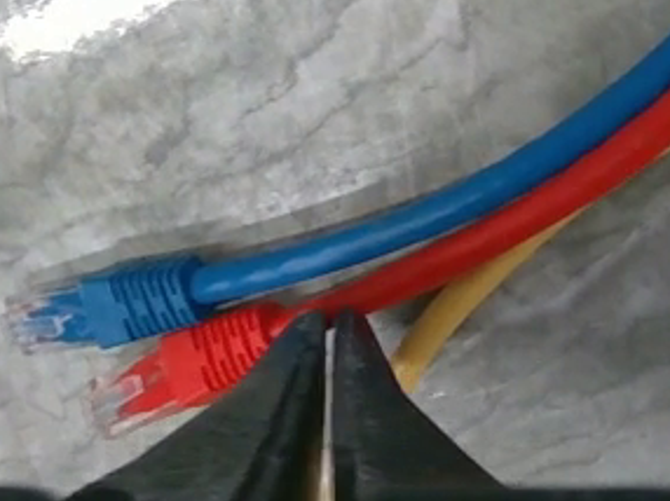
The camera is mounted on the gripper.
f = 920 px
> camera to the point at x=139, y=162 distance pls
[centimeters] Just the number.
16.1
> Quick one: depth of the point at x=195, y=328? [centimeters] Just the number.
15.8
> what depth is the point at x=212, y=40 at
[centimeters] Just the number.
14.8
